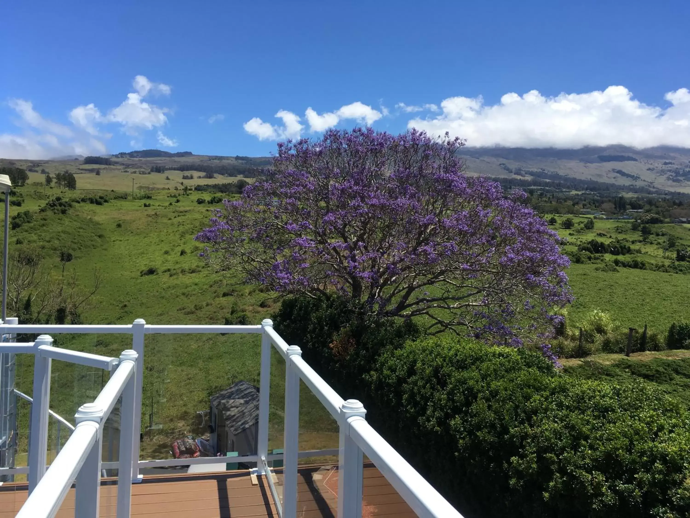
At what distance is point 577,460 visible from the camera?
2693mm

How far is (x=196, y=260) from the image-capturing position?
110ft

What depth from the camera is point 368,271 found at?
7.00 meters

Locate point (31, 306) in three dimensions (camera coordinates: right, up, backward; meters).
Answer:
(-12.30, -1.84, -19.48)

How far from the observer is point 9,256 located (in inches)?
835

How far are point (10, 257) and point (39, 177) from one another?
155ft

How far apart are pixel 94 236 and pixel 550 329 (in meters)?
37.8

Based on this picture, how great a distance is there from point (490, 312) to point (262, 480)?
5.09 metres

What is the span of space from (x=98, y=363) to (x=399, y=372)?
3.15 metres

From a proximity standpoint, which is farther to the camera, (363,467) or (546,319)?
(546,319)

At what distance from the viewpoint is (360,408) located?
1.47 metres

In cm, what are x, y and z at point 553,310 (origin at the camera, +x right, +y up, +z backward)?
(389, -95, -926)

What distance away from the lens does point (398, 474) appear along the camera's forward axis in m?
1.03

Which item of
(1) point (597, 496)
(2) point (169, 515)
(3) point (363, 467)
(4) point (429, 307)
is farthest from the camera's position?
(4) point (429, 307)

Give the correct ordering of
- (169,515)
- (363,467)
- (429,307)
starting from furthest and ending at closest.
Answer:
(429,307) → (169,515) → (363,467)

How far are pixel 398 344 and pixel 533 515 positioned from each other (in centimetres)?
276

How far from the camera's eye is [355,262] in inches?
279

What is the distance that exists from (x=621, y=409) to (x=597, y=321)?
12271 mm

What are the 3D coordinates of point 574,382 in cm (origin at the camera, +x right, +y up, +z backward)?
(166, -89, -360)

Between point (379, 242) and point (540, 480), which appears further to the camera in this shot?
point (379, 242)

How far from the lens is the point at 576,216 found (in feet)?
161

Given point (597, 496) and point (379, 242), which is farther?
point (379, 242)

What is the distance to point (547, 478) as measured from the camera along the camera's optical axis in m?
2.86
